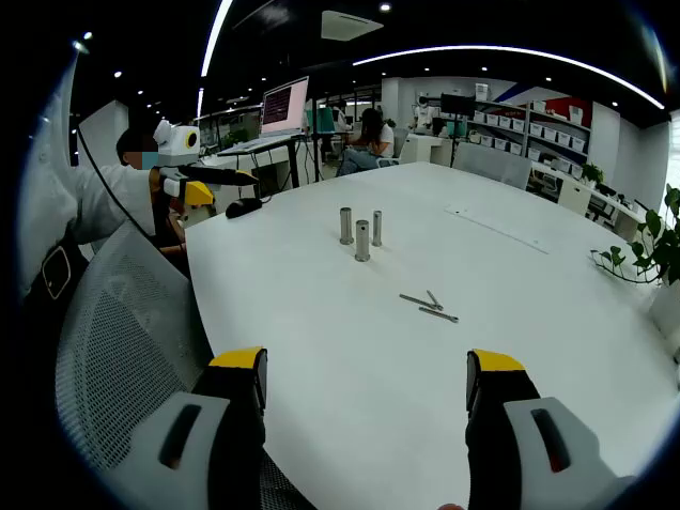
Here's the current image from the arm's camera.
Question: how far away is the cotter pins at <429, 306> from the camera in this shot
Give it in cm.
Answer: 30.5

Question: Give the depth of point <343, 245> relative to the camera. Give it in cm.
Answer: 49.1

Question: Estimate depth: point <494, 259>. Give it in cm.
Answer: 40.4

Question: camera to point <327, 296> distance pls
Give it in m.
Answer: 0.340

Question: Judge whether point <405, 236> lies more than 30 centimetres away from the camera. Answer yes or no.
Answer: Yes.

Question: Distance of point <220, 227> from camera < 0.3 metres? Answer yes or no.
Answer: No.

